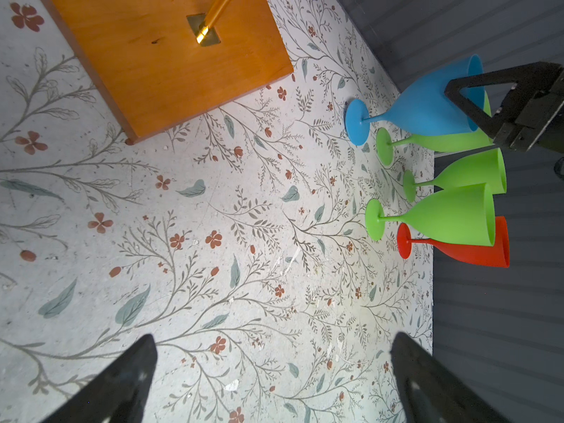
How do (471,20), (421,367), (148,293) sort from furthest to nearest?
1. (471,20)
2. (148,293)
3. (421,367)

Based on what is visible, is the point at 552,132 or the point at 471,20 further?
the point at 471,20

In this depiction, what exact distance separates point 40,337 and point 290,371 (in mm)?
242

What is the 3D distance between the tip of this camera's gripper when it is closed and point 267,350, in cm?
19.8

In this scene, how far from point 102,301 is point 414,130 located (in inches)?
16.29

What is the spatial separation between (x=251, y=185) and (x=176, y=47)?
0.137 metres

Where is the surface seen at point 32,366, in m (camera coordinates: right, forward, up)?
(-0.157, 0.143, -0.091)

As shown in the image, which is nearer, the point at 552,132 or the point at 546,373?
the point at 552,132

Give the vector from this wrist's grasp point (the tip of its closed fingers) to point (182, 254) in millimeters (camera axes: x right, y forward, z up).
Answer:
(-87, 115, 14)

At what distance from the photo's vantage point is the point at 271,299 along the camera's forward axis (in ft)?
0.909

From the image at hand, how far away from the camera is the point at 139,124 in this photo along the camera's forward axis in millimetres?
176

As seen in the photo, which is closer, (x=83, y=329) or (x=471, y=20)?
(x=83, y=329)

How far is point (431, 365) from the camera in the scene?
0.077 metres

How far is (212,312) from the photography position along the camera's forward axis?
0.227 metres

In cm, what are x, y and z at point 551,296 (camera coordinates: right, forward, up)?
(60.6, 55.7, -18.0)

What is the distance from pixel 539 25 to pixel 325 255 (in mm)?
569

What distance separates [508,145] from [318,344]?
300mm

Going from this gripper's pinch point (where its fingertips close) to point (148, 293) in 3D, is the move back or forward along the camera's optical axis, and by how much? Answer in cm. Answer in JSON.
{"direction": "forward", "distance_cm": 9.5}

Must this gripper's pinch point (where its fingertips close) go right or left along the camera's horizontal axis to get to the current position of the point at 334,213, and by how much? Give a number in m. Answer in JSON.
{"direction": "right", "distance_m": 0.085}

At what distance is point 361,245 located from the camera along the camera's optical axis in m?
0.421

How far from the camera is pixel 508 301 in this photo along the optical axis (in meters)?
0.603

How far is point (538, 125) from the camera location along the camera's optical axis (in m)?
0.219

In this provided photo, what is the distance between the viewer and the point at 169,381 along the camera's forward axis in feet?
0.644

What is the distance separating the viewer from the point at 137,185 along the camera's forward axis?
0.189 meters

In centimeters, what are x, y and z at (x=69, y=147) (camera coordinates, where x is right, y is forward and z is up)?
(-15.0, 16.2, 4.3)

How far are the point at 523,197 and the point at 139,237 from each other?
869 mm

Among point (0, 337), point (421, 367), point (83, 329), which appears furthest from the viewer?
point (83, 329)
